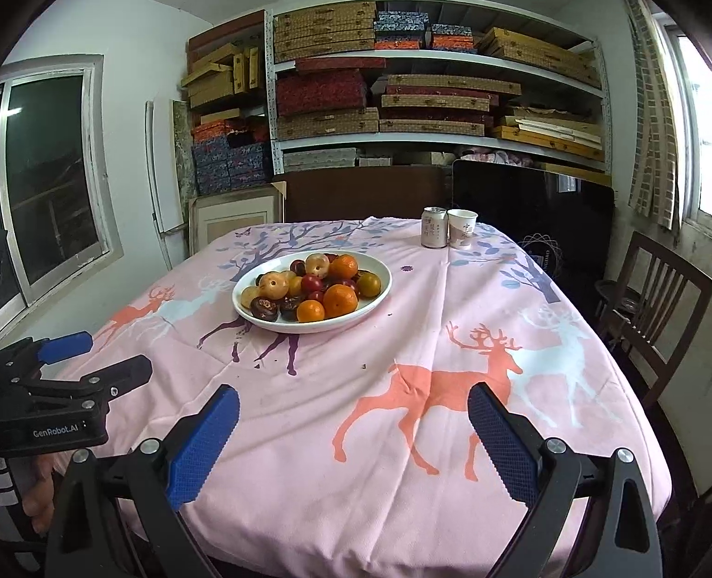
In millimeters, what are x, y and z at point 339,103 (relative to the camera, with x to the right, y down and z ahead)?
(-77, -886, 1156)

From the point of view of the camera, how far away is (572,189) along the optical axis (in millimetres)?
1083

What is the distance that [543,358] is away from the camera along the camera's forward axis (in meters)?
0.292

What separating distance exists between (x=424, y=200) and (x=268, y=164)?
2.924 ft

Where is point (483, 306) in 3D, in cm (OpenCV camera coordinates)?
(19.4, 2.5, 40.5)

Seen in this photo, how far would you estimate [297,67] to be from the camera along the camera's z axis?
103.4 cm

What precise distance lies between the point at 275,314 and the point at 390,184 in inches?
45.24

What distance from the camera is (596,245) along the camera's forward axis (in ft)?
3.719

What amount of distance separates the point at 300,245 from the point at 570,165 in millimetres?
1519

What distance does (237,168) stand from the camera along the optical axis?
4.978 feet

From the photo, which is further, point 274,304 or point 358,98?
point 358,98

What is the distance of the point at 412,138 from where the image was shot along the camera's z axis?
1267 mm

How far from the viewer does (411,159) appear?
54.83 inches

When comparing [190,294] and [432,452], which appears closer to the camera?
[432,452]

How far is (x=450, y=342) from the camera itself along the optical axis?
346mm

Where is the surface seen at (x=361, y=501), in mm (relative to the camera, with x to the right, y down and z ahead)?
(4, 153, 165)

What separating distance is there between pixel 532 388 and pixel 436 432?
0.127 metres

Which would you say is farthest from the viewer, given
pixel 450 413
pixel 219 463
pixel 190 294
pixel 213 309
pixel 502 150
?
pixel 502 150

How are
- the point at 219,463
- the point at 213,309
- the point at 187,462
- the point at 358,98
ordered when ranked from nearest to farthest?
the point at 187,462 < the point at 219,463 < the point at 213,309 < the point at 358,98

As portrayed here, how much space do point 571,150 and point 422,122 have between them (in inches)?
32.12

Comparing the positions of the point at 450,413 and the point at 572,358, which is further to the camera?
the point at 572,358

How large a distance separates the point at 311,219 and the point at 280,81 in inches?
30.69

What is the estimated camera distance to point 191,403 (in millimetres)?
262
